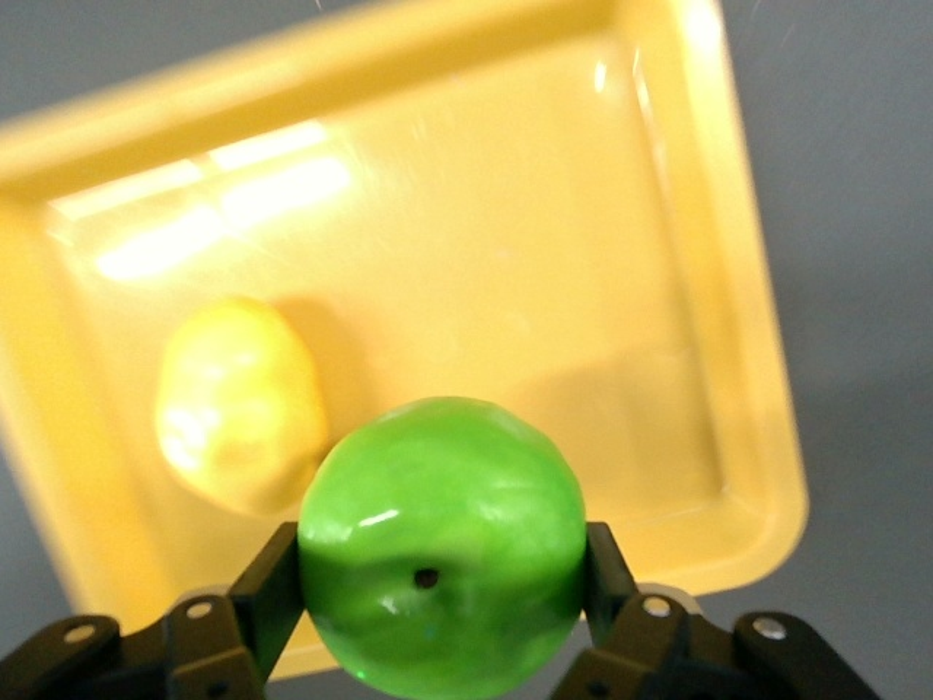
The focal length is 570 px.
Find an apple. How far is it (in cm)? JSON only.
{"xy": [439, 549], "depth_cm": 12.1}
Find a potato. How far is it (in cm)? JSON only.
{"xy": [239, 404], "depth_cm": 20.8}
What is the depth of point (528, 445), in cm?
13.6
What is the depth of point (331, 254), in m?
0.253
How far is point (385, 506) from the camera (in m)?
0.123
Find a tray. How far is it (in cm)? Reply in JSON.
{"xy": [583, 263], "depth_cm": 24.6}
